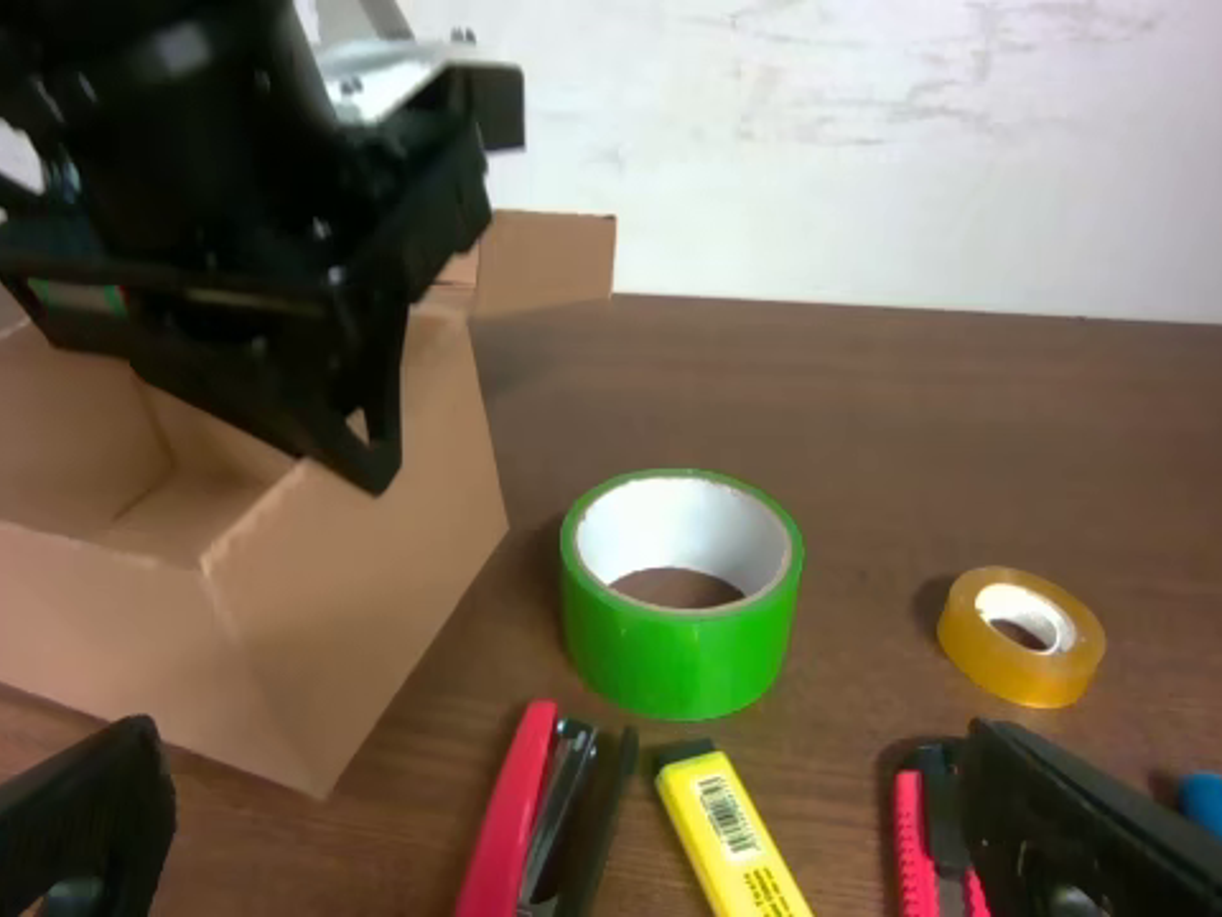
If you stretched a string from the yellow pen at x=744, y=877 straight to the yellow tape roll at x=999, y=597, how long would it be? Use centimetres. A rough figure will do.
16

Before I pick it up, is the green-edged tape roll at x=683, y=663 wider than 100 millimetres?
no

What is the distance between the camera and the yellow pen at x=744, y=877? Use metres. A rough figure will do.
0.23

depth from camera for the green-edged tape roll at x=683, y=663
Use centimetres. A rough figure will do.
28

